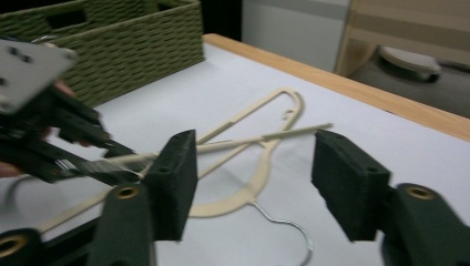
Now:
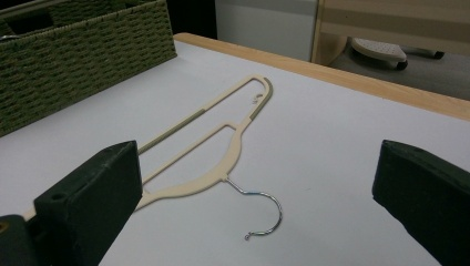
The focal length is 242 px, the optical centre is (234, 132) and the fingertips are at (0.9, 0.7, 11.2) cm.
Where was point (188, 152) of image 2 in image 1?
[215, 168]
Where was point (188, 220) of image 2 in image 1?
[214, 245]
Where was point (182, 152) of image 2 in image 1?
[209, 168]
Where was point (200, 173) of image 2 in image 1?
[226, 193]
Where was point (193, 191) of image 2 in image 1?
[220, 212]
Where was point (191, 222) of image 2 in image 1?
[217, 247]
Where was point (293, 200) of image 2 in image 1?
[323, 235]
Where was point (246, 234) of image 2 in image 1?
out of view
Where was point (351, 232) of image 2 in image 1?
out of view
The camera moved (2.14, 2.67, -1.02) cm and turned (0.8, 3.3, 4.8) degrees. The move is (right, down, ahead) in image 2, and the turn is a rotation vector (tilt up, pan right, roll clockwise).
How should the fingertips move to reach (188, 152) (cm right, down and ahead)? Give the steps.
In image 1: (215, 168)
Lens distortion: small
Corrected for the turn = (215, 168) rotated by (-0.8, -3.3, -4.8) degrees = (204, 174)
Shift in y = 174 - 152 = 22 px
Pixels from centre = 174 - 132 = 42 px
Depth = (focal length * move down - pixels from centre * move ahead) / shift = (242 * 2.67 - 42 * (-1.02)) / 22 = (646.14 - (-42.84)) / 22 = 688.98 / 22 = 31.3 cm
Right of the camera = (x - centre x) * depth / focal length = (188 - 234) * 31.3 / 242 = -5.9 cm
Down from the camera = (y - centre y) * depth / focal length = (152 - 132) * 31.3 / 242 = 2.6 cm
From the fingertips = (right, down, depth) - fingertips = (-5.9, 2.6, 31.3) - (0.9, 0.7, 11.2) = (-6.8, 1.9, 20.1) cm
Between the fingers? no
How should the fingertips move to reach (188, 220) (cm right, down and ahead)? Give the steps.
In image 1: (214, 245)
Lens distortion: small
Corrected for the turn = (214, 245) rotated by (-0.8, -3.3, -4.8) degrees = (210, 252)
Shift in y = 252 - 220 = 32 px
Pixels from centre = 252 - 132 = 120 px
Depth = (focal length * move down - pixels from centre * move ahead) / shift = (242 * 2.67 - 120 * (-1.02)) / 32 = (646.14 - (-122.4)) / 32 = 768.54 / 32 = 24.0 cm
Right of the camera = (x - centre x) * depth / focal length = (188 - 234) * 24.0 / 242 = -4.6 cm
Down from the camera = (y - centre y) * depth / focal length = (220 - 132) * 24.0 / 242 = 8.7 cm
From the fingertips = (right, down, depth) - fingertips = (-4.6, 8.7, 24.0) - (0.9, 0.7, 11.2) = (-5.5, 8.0, 12.8) cm
Between the fingers? no
